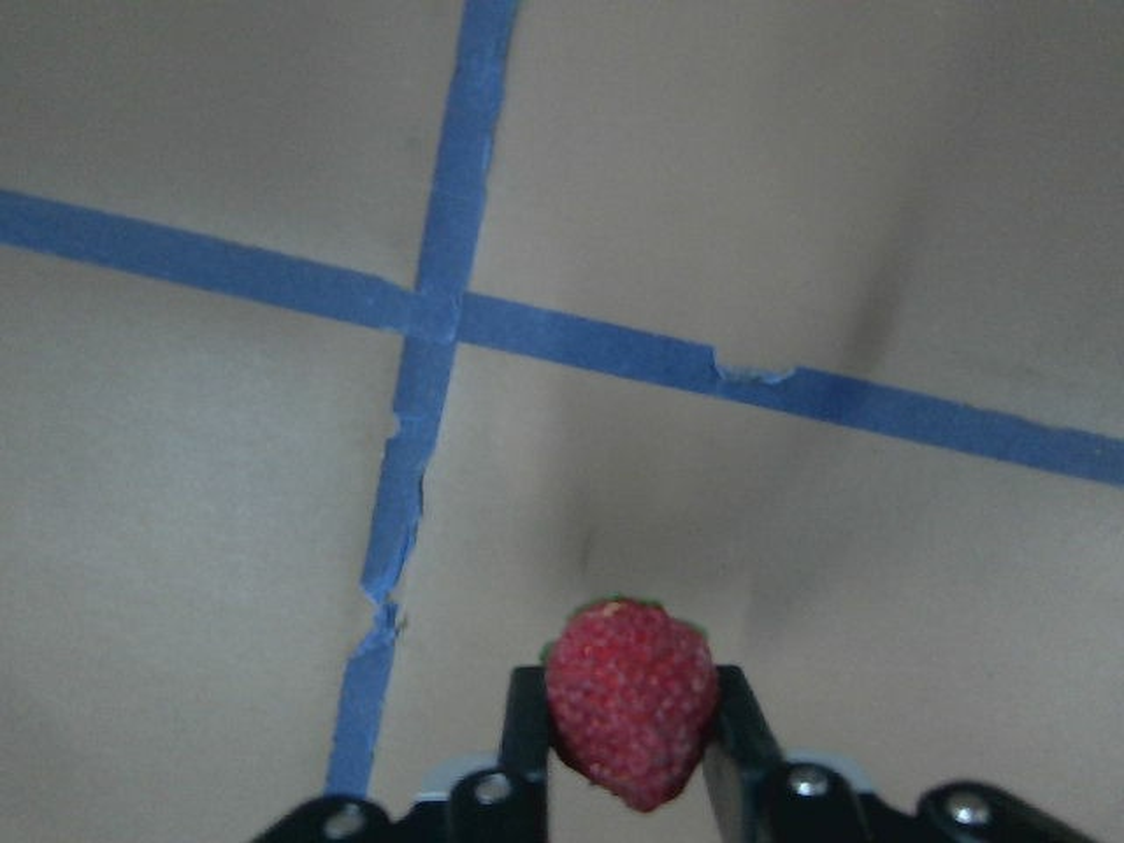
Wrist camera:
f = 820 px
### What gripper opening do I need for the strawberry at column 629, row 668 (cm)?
About 3.1 centimeters

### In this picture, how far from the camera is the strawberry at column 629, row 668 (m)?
About 0.135 meters

